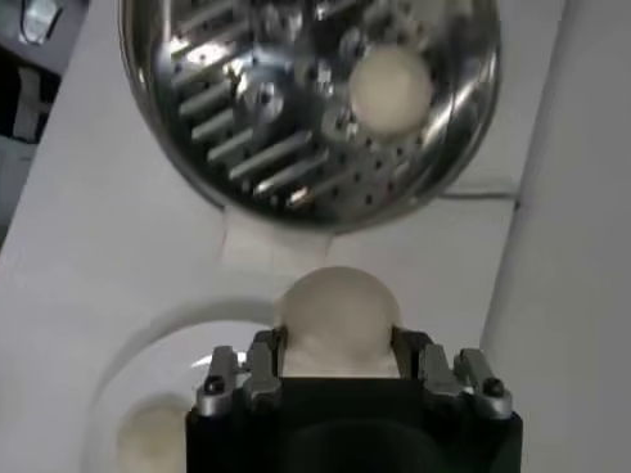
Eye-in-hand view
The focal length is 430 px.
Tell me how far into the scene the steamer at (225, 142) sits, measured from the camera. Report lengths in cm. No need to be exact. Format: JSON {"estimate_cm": 37}
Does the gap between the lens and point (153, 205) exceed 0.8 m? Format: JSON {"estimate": false}
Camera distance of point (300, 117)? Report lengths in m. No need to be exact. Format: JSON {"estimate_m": 0.38}
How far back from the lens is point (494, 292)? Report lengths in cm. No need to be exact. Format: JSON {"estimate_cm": 56}
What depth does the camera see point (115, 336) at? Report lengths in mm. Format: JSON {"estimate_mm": 482}
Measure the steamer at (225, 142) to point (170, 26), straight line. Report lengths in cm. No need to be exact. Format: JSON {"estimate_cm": 11}
